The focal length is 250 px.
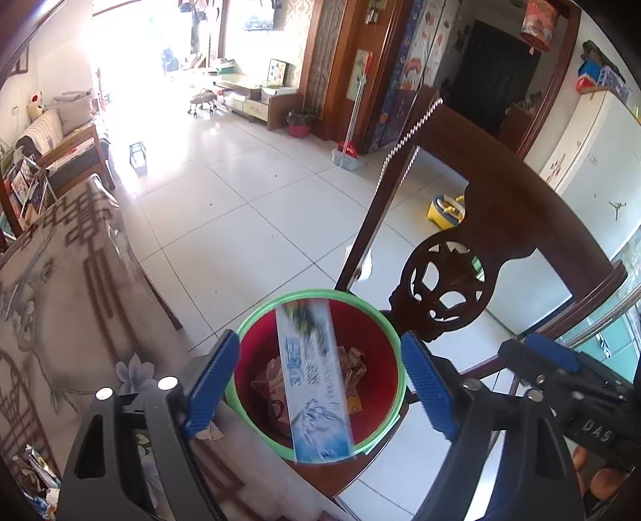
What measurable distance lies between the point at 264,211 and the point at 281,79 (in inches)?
69.28

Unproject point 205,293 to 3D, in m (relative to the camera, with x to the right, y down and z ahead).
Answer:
(-0.522, 0.108, 1.032)

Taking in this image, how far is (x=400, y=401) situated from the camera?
0.283 meters

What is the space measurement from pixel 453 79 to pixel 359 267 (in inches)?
131.79

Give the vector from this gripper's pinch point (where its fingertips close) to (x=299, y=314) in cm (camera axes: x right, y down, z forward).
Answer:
(-2.9, 2.7, 20.6)

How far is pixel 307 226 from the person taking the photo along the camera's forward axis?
1.378 meters

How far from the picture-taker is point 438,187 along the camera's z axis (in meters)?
1.964

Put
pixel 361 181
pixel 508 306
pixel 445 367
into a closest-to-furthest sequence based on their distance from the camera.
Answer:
pixel 445 367 → pixel 508 306 → pixel 361 181

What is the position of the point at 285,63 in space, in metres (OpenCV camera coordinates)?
(-0.360, -2.107, 1.844)

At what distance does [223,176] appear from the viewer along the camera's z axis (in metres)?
1.558

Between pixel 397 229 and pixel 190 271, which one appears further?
pixel 397 229

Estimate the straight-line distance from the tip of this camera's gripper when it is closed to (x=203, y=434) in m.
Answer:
0.157

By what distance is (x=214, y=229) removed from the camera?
49.60 inches

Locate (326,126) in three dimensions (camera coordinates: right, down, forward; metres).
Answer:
(0.055, -1.309, 1.976)

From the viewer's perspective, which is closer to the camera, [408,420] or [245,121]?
[408,420]

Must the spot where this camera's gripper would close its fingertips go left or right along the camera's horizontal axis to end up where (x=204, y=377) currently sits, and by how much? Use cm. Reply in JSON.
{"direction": "left", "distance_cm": 4.2}

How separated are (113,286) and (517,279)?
173.8 centimetres

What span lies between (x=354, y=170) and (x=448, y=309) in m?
1.672

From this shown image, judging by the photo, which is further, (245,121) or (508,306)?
(245,121)

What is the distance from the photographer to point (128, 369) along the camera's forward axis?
18.0 cm

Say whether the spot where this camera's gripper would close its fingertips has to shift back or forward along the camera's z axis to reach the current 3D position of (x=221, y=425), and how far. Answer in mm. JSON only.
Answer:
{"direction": "forward", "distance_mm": 50}

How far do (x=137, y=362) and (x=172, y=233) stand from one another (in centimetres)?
123.9

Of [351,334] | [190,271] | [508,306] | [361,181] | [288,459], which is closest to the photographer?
[288,459]

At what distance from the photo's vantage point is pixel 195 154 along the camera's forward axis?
1715 mm

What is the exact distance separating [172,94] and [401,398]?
4.750 metres

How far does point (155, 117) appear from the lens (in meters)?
2.215

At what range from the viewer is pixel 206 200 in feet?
4.555
